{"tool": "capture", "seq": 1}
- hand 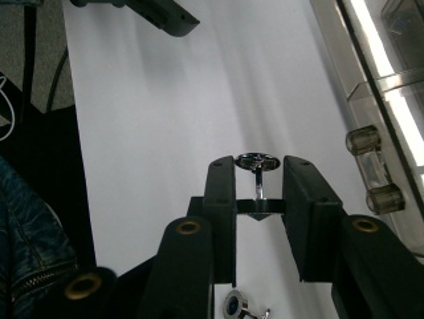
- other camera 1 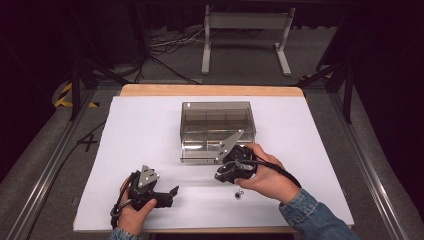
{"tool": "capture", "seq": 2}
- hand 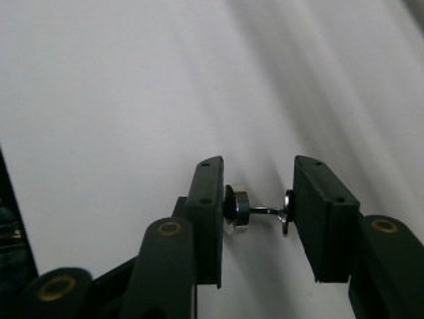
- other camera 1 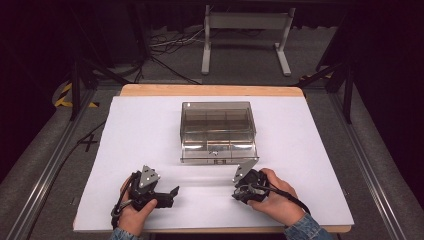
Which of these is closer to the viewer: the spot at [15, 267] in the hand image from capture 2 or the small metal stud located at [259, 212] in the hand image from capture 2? the small metal stud located at [259, 212] in the hand image from capture 2
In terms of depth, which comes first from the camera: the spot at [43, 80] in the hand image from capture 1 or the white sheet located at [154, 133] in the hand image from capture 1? the white sheet located at [154, 133] in the hand image from capture 1
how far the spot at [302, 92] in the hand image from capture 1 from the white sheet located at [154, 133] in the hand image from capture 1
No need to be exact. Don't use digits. eleven centimetres
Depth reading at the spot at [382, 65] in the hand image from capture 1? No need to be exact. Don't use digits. twenty centimetres
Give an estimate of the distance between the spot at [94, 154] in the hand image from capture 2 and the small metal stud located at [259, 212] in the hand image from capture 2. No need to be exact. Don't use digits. seven centimetres
